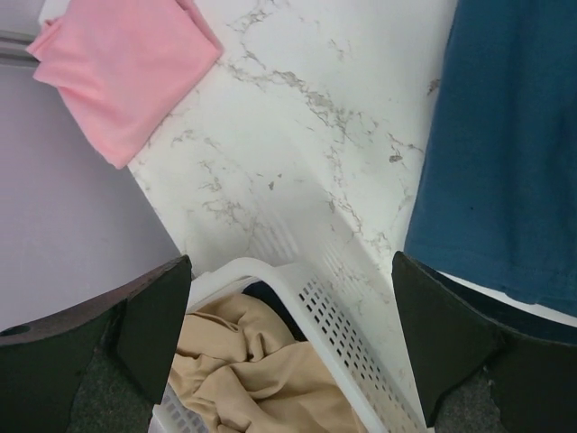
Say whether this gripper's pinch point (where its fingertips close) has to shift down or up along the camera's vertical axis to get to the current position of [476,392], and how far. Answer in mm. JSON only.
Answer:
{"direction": "down", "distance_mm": 22}

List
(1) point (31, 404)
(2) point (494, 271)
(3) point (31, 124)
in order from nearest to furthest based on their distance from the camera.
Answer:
(1) point (31, 404) < (2) point (494, 271) < (3) point (31, 124)

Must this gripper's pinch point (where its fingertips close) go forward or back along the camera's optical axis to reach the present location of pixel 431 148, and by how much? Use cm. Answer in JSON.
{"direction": "forward", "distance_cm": 11.7}

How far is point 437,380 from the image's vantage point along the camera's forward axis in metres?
0.10

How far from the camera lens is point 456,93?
0.820ft

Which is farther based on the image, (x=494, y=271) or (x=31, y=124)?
(x=31, y=124)

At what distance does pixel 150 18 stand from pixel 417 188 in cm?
30.4

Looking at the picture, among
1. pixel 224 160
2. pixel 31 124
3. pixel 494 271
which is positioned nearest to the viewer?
pixel 494 271

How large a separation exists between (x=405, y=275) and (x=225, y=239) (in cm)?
30.1

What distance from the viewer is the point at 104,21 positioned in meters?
0.37

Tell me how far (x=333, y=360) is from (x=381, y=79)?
8.54 inches

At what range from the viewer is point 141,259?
1.549 feet

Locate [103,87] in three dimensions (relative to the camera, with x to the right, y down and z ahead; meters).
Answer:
(-0.221, -0.152, 0.406)

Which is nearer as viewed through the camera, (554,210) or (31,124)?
(554,210)

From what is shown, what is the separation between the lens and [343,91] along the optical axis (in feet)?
0.98

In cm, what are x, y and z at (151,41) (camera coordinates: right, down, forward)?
(-14.3, -17.9, 35.4)

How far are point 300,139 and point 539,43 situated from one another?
18.8cm

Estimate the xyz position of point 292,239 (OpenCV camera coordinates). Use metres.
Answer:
(-0.001, 0.022, 0.364)

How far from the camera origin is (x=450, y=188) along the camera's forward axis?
27.0cm

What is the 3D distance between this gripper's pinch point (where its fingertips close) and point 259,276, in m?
0.11

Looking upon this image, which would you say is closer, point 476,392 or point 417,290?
point 476,392

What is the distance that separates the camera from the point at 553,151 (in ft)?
0.76

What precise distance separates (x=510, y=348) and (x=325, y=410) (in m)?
0.27

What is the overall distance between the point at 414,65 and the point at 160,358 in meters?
0.26

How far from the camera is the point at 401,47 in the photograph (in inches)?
10.57

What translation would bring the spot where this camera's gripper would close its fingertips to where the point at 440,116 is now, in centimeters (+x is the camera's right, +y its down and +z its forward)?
(10.9, -9.2, 10.7)

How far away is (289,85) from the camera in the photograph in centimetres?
32.1
